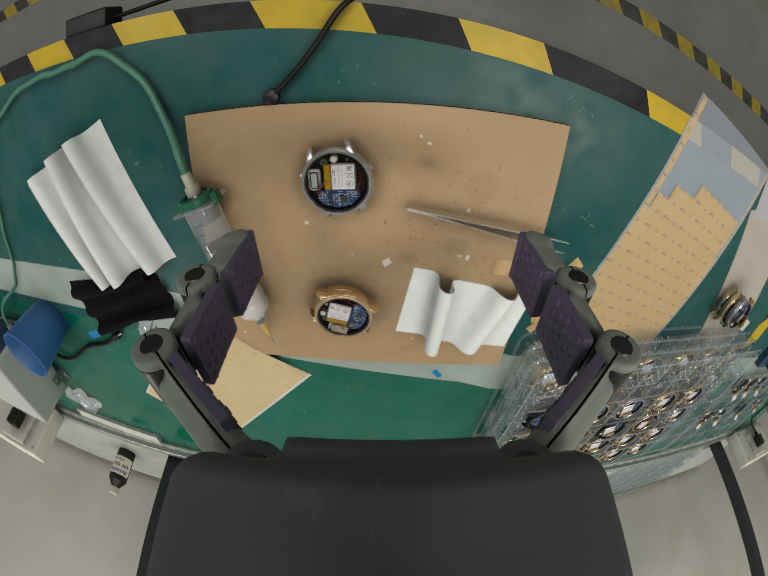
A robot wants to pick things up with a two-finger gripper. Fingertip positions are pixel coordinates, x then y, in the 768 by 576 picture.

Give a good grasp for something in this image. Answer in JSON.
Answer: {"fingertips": [[174, 181], [205, 150]]}

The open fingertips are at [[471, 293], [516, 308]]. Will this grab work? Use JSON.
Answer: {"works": true}

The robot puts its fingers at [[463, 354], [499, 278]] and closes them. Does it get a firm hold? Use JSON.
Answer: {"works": true}

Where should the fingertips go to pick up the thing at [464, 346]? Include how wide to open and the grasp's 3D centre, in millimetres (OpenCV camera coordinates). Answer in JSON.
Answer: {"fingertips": [[456, 352], [507, 280]], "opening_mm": 89, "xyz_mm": [80, 27, 283]}

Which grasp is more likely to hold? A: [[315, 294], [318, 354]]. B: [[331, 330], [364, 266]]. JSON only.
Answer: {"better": "B", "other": "finger_hits_object"}

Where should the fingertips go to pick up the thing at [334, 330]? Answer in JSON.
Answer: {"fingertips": [[299, 294], [391, 307]]}

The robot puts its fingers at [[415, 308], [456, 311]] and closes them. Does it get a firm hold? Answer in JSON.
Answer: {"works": true}

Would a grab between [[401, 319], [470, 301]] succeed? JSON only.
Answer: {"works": true}

